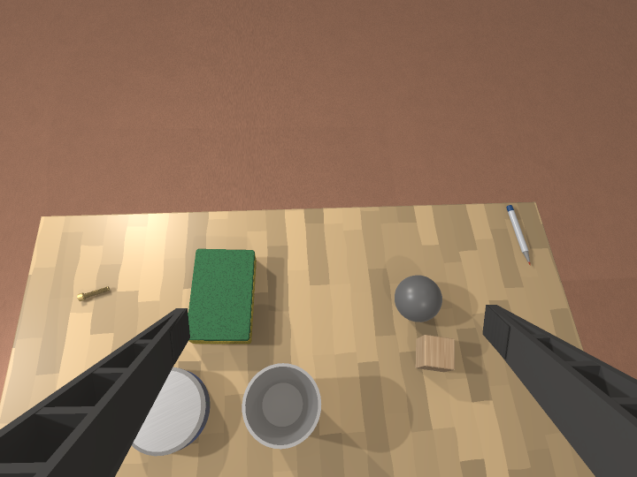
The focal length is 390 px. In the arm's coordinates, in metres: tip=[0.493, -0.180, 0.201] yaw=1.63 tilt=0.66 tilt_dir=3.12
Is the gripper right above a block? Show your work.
Block: at (435, 353)
Going straight down, the gripper lands at: (305, 372)
Error right in the picture ≈ 0.151 m
Error up in the picture ≈ 0.022 m
Picture right, in the arm's axes = (cos(yaw), sin(yaw)) = (cos(1.63), sin(1.63)) = (-0.059, 0.998)
Picture up, in the arm's axes = (-sin(yaw), cos(yaw)) = (-0.998, -0.059)
Move = error right · picture right + error up · picture up = 0.151 · (-0.059, 0.998) + 0.022 · (-0.998, -0.059) = (-0.031, 0.149) m
Goal = tip + move = (0.493, -0.180) + (-0.031, 0.149) = (0.462, -0.031) m
Length of the move = √((-0.031)² + 0.149²) = 0.152 m
Lined up (within 0.02 m)? 0.152 ≥ 0.02, so no
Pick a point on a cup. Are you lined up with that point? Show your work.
Cup: at (281, 405)
Going straight down, the gripper lands at: (305, 372)
Error right in the picture ≈ -0.024 m
Error up in the picture ≈ -0.030 m
Picture right, in the arm's axes = (cos(yaw), sin(yaw)) = (cos(1.63), sin(1.63)) = (-0.059, 0.998)
Picture up, in the arm's axes = (-sin(yaw), cos(yaw)) = (-0.998, -0.059)
Move = error right · picture right + error up · picture up = -0.024 · (-0.059, 0.998) + (-0.030) · (-0.998, -0.059) = (0.031, -0.022) m
Goal = tip + move = (0.493, -0.180) + (0.031, -0.022) = (0.524, -0.202) m
Length of the move = √(0.031² + (-0.022)²) = 0.038 m
Lined up (within 0.02 m)? 0.038 ≥ 0.02, so no
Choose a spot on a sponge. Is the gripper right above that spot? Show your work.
Sponge: at (222, 297)
Going straight down, the gripper lands at: (305, 372)
Error right in the picture ≈ -0.094 m
Error up in the picture ≈ 0.089 m
Picture right, in the arm's axes = (cos(yaw), sin(yaw)) = (cos(1.63), sin(1.63)) = (-0.059, 0.998)
Picture up, in the arm's axes = (-sin(yaw), cos(yaw)) = (-0.998, -0.059)
Move = error right · picture right + error up · picture up = -0.094 · (-0.059, 0.998) + 0.089 · (-0.998, -0.059) = (-0.083, -0.099) m
Goal = tip + move = (0.493, -0.180) + (-0.083, -0.099) = (0.410, -0.279) m
Length of the move = √((-0.083)² + (-0.099)²) = 0.129 m
Lined up (within 0.02 m)? 0.129 ≥ 0.02, so no
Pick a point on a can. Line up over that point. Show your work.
Can: at (174, 415)
Going straight down, the gripper lands at: (305, 372)
Error right in the picture ≈ -0.132 m
Error up in the picture ≈ -0.036 m
Picture right, in the arm's axes = (cos(yaw), sin(yaw)) = (cos(1.63), sin(1.63)) = (-0.059, 0.998)
Picture up, in the arm's axes = (-sin(yaw), cos(yaw)) = (-0.998, -0.059)
Move = error right · picture right + error up · picture up = -0.132 · (-0.059, 0.998) + (-0.036) · (-0.998, -0.059) = (0.044, -0.130) m
Goal = tip + move = (0.493, -0.180) + (0.044, -0.130) = (0.537, -0.310) m
Length of the move = √(0.044² + (-0.130)²) = 0.137 m
Lined up before the move (within 0.02 m)? 0.137 ≥ 0.02, so no
